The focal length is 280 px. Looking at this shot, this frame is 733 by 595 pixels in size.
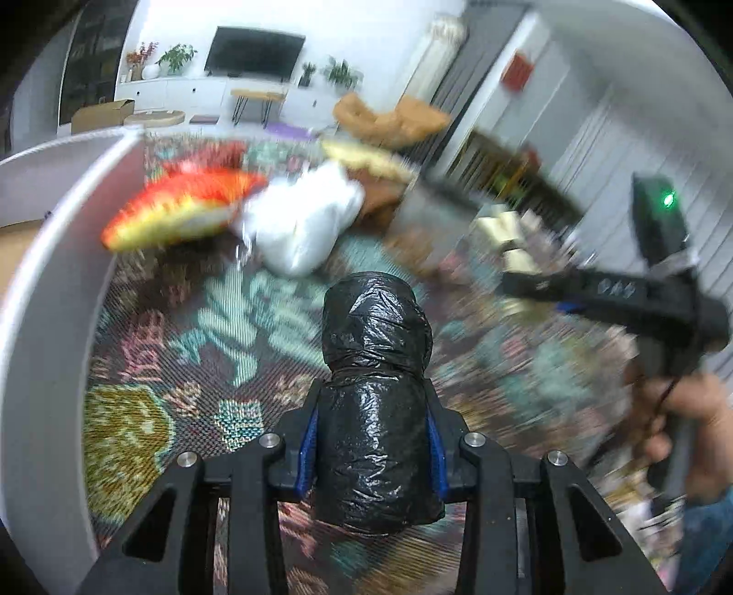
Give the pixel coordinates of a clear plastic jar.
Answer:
[435, 220]

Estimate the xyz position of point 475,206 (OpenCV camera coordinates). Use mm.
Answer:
(113, -117, 276)

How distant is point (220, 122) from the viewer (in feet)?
5.893

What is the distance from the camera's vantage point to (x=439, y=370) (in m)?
0.254

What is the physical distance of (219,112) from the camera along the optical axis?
5.731 feet

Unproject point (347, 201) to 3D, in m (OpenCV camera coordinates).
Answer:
(-0.026, -0.123, 0.291)

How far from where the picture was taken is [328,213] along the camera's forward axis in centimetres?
24.9

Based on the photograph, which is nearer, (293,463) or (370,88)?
(293,463)

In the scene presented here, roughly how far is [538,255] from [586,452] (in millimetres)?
562

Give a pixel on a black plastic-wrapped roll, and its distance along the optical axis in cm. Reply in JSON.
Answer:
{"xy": [376, 366], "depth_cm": 10.4}

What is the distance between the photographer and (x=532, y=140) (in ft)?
6.784

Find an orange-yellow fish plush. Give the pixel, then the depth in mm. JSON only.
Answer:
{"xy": [179, 206], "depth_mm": 158}

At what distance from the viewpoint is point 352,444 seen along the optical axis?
0.276 feet

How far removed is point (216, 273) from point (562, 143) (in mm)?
3347

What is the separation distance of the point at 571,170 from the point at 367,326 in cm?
323.9

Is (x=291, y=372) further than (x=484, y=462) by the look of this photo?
Yes

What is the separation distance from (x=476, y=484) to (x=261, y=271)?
0.788 ft

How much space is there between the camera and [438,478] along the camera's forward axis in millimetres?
70

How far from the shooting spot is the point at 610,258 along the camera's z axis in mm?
1935

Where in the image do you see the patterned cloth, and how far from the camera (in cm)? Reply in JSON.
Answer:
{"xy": [193, 330], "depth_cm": 18.1}
